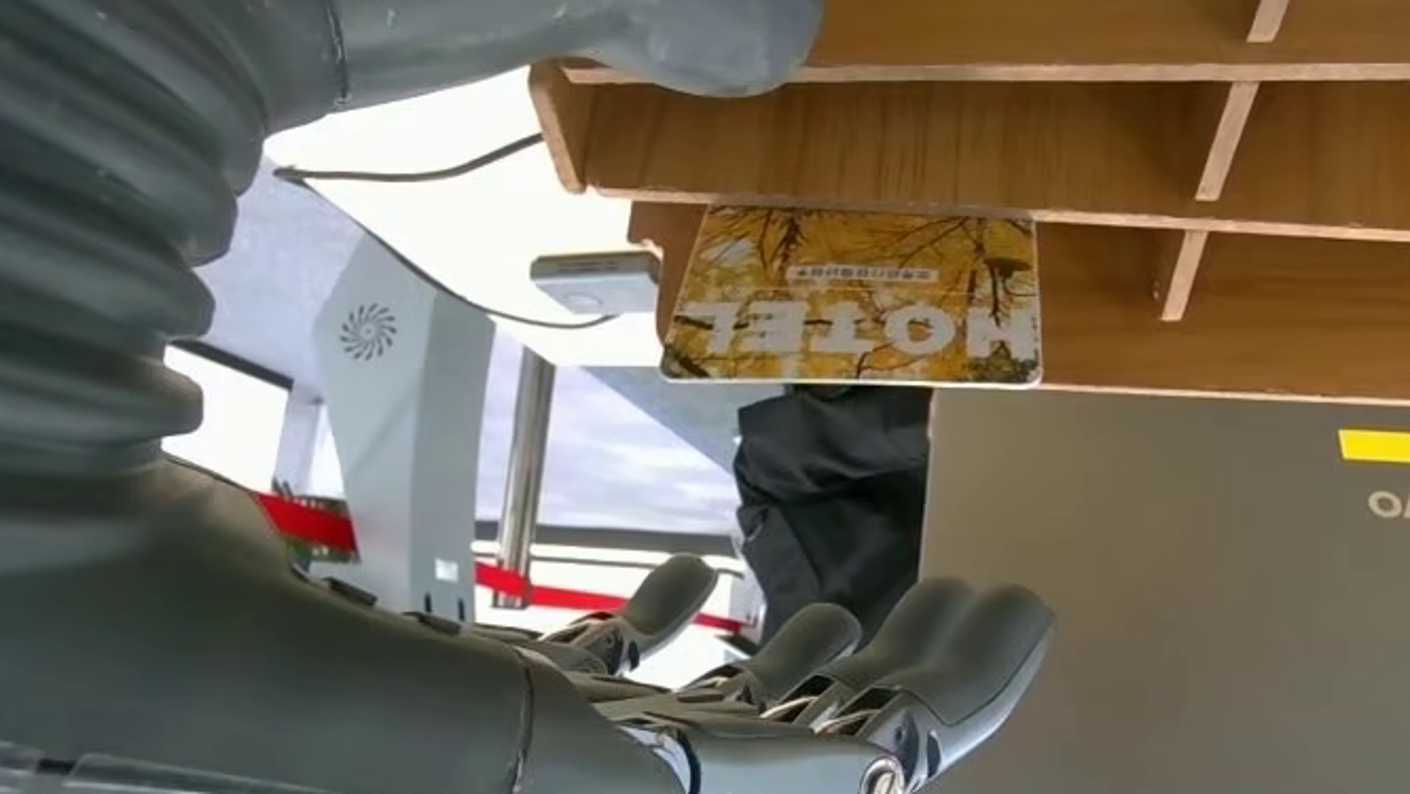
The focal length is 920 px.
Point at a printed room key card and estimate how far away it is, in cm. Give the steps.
Location: (826, 295)
Edge pixels: (679, 293), (1037, 300)
Size in pixels = sqrt((1037 - 679)**2 + (300 - 293)**2) = 358 px
Physical size ~ 5.7 cm
Depth = focal length * physical size / size in pixels = 920 * 5.7 / 358 = 14.6 cm
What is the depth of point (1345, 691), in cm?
29.5
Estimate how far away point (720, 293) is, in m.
0.147
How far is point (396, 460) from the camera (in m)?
1.277
